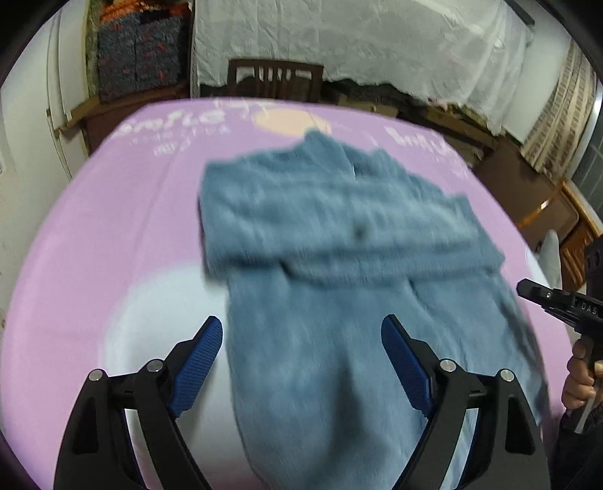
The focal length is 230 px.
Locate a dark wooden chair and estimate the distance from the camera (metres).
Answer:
[274,81], 0.706 metres

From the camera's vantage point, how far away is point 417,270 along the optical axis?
0.194 m

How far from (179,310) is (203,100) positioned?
1.663 ft

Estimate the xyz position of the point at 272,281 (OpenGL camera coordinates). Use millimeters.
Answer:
(-22, -18, -168)

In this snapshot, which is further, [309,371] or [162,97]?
[162,97]

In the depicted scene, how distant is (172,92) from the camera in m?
0.739

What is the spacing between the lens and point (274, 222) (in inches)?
6.89

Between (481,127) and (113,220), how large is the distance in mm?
1748

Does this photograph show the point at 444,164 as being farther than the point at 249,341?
Yes

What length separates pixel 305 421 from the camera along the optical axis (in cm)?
11.4

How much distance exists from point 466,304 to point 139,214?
0.356 m

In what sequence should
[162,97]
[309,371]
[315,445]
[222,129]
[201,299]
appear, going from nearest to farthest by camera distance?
[315,445] < [309,371] < [201,299] < [222,129] < [162,97]

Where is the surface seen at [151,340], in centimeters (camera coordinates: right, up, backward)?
(-11.2, -6.2, -13.7)

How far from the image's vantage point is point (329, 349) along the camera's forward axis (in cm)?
14.6

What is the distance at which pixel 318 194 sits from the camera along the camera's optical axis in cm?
21.7

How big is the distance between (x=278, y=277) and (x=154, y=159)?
10.84 inches

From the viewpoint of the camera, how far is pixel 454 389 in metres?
0.056

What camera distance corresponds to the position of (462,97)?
0.845m
